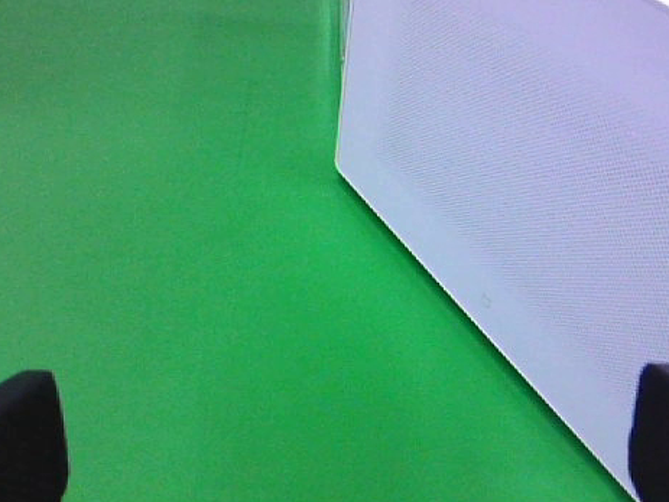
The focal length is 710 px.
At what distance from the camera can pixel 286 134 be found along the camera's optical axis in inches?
23.25

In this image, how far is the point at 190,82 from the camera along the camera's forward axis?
0.630 meters

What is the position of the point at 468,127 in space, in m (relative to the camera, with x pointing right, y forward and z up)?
(0.073, 0.386, 0.068)

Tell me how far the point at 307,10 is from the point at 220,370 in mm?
428

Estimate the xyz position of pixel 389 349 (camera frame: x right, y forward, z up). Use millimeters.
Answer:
(35, 454, -63)

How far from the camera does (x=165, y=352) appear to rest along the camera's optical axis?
17.48 inches

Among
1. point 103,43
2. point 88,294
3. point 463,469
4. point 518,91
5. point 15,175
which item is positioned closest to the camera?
point 518,91

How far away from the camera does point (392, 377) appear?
1.445 ft

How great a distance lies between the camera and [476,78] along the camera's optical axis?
0.367 metres

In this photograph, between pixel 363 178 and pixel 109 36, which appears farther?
pixel 109 36

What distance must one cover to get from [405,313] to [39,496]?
372mm

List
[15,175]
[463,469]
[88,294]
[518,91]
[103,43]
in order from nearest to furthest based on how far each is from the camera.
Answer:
[518,91] → [463,469] → [88,294] → [15,175] → [103,43]

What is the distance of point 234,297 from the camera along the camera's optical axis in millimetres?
474

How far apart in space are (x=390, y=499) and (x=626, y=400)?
134mm

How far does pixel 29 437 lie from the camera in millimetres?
109

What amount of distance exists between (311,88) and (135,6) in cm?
21.4

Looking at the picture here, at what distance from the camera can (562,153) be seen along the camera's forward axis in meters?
0.335

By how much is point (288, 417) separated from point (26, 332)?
17.2cm

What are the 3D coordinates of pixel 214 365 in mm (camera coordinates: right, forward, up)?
(-73, 439, -70)

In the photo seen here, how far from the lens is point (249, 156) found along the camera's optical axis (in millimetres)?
570

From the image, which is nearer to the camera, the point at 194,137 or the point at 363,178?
the point at 363,178

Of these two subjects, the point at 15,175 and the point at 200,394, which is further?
the point at 15,175

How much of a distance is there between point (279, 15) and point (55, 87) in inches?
9.05
